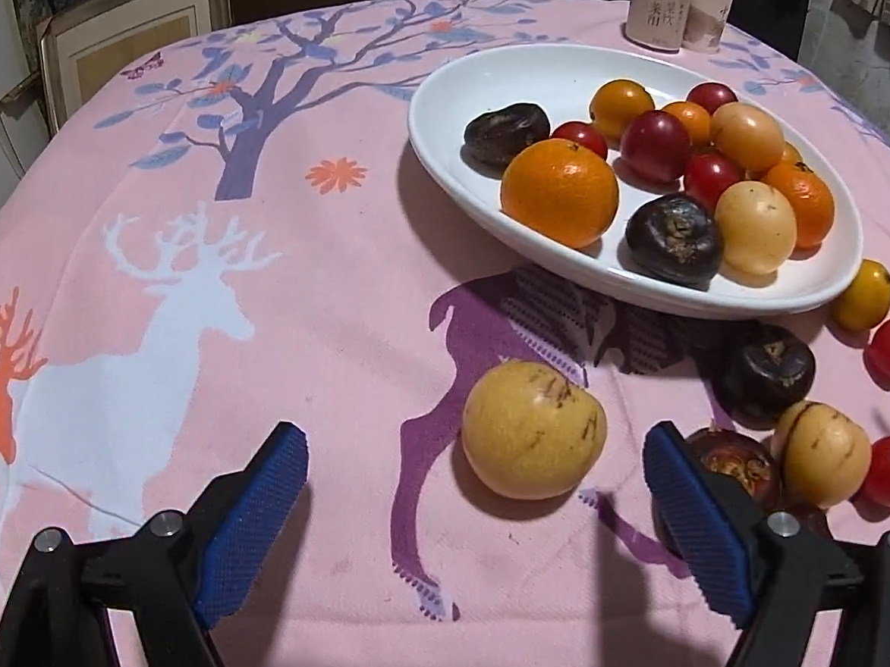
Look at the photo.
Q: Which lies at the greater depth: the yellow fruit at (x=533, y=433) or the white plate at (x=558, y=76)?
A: white plate
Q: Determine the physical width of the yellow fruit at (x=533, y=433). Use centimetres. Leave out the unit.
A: 3.9
